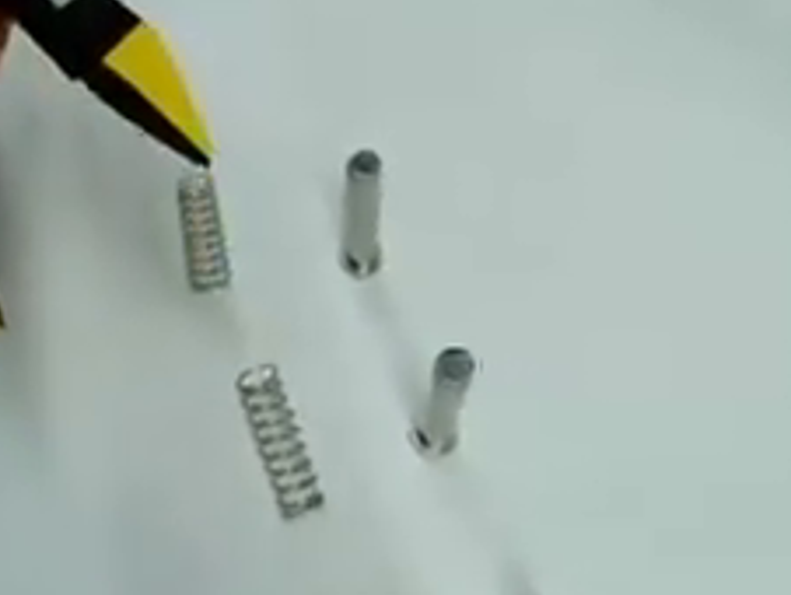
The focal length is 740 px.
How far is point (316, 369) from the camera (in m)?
0.265
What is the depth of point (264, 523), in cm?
24.0
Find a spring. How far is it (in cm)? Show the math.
Position in the image: (278, 435)
Edges: (253, 368), (304, 513)
Span in the image = sqrt((304 - 253)^2 + (513 - 368)^2) = 154 px
Actual span: about 5.4 cm
Depth = focal length * actual span / span in the image = 740 * 5.4 / 154 = 25.9 cm
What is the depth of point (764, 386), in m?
0.259
